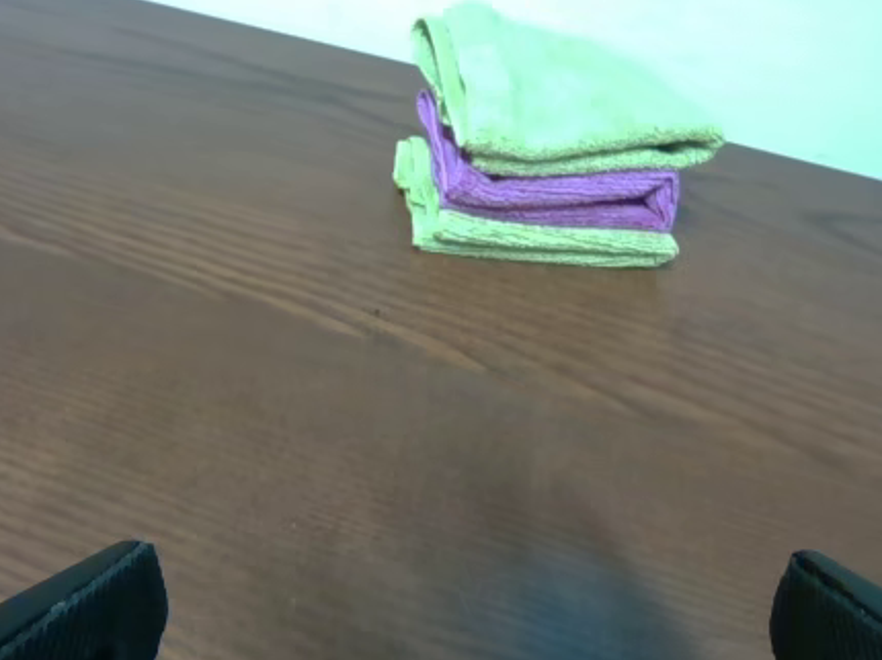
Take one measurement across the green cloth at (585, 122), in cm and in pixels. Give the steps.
True size ≈ 16.3 cm
Opposite edges: (420, 65), (699, 162)
Size in the image = √((699 - 420)² + (162 - 65)²) = 295 px
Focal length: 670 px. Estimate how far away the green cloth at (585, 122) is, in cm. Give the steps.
Distance from the camera = focal length · true size / size in the image = 670 · 16.3 / 295 = 37.0 cm
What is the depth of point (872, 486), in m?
0.31
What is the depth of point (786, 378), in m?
0.36
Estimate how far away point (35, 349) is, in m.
0.29
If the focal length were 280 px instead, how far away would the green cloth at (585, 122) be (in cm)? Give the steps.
Distance from the camera = focal length · true size / size in the image = 280 · 16.3 / 295 = 15.5 cm
